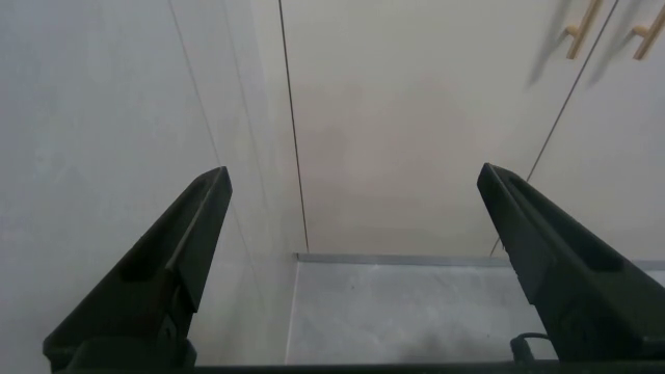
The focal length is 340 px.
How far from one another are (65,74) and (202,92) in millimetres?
126

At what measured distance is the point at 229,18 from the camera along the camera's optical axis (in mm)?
315

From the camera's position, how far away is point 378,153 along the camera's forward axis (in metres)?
0.556

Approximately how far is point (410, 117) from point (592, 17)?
0.240 m

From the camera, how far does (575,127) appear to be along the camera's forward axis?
1.668ft

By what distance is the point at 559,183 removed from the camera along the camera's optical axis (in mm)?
588

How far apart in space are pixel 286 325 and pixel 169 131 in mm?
587

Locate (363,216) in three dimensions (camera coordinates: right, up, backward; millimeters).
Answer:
(64, -51, -666)

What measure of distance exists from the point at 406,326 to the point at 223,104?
0.642 metres

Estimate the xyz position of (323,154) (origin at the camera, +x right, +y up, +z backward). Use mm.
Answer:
(-12, 60, -561)

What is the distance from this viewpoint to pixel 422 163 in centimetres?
56.8

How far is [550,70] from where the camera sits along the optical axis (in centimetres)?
44.7

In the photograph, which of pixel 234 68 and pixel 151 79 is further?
pixel 234 68

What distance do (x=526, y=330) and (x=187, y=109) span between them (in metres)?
0.829

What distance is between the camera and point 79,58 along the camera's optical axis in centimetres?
14.1

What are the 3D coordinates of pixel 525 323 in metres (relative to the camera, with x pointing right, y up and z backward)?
(0.437, -0.299, -0.748)

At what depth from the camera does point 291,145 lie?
550 mm

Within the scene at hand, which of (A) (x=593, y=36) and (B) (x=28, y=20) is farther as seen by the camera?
(A) (x=593, y=36)

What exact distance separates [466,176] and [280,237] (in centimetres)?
34.6

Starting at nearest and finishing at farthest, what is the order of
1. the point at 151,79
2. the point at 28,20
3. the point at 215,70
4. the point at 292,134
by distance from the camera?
the point at 28,20 < the point at 151,79 < the point at 215,70 < the point at 292,134

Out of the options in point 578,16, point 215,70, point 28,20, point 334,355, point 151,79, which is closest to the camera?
point 28,20

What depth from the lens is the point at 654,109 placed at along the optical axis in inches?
19.07

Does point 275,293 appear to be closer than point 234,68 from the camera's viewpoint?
No
